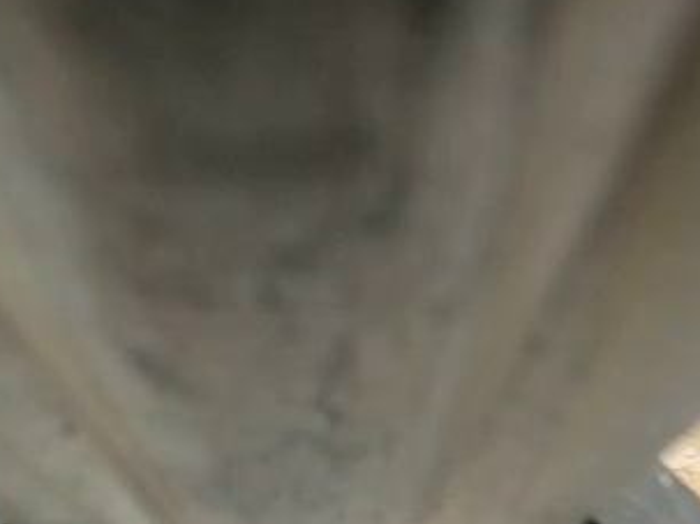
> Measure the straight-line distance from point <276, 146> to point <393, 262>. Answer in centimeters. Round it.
Around 1 cm
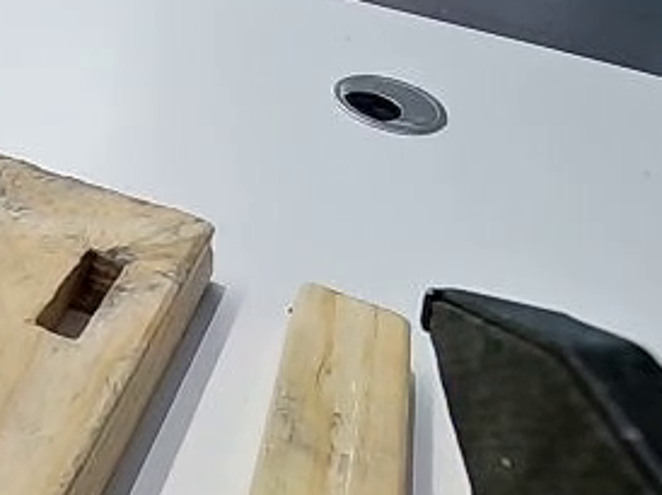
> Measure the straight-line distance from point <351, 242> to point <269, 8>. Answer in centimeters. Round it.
Around 22 cm
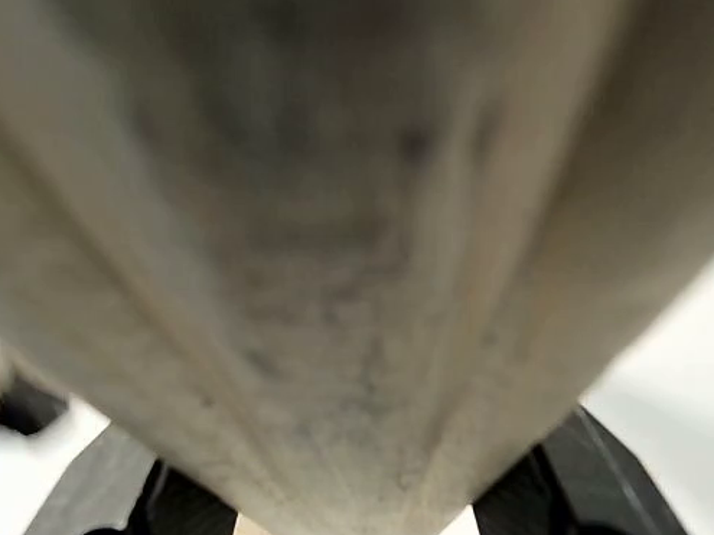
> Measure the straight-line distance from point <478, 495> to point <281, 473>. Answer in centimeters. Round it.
Around 3 cm
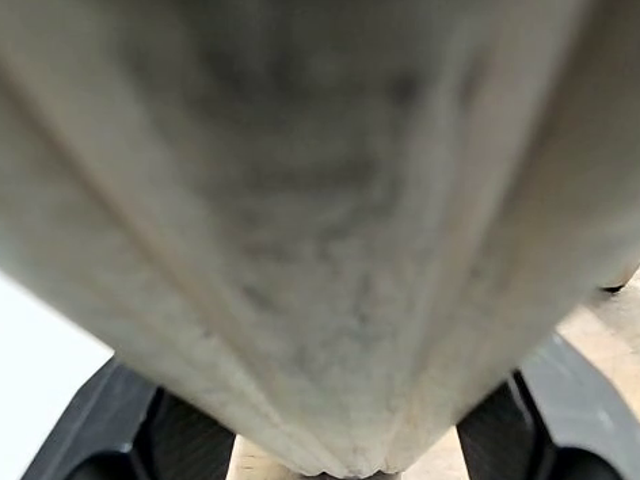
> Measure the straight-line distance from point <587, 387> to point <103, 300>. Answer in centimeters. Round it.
Around 7 cm
